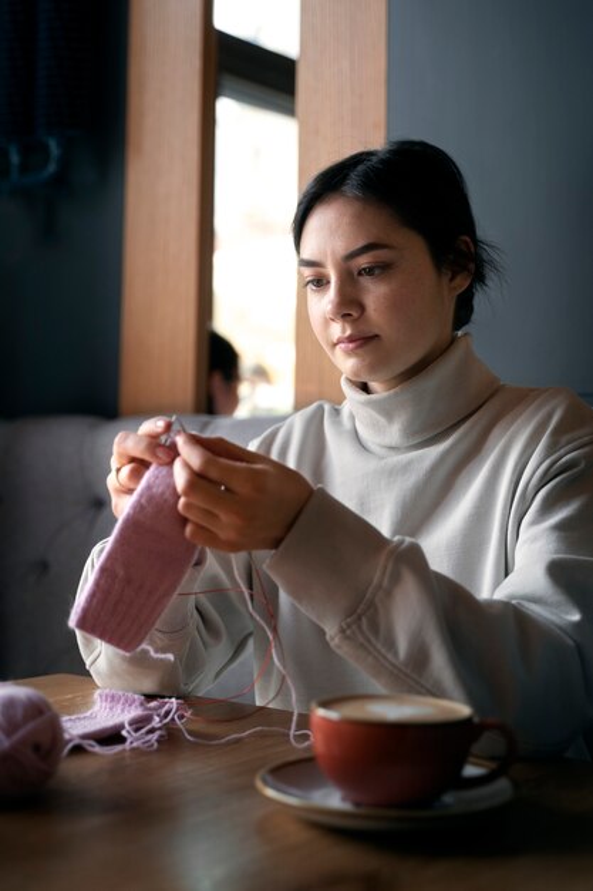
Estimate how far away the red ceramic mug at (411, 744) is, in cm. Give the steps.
Endpoints: (312, 748), (514, 749)
Physical size ≈ 11.7 cm
Apparent size = sqrt((514 - 312)^2 + (749 - 748)^2) = 202 px
Focal length ≈ 1100 px
Distance = focal length * physical size / apparent size = 1100 * 11.7 / 202 = 63.7 cm
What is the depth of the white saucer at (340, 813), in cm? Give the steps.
Endpoints: (255, 778), (508, 802)
Physical size ≈ 15.3 cm
Apparent size = sqrt((508 - 255)^2 + (802 - 778)^2) = 254 px
Distance = focal length * physical size / apparent size = 1100 * 15.3 / 254 = 66.3 cm
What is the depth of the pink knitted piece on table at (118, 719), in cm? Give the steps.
Endpoints: (61, 719), (189, 715)
Physical size ≈ 10.9 cm
Apparent size = sqrt((189 - 61)^2 + (719 - 715)^2) = 128 px
Distance = focal length * physical size / apparent size = 1100 * 10.9 / 128 = 93.7 cm
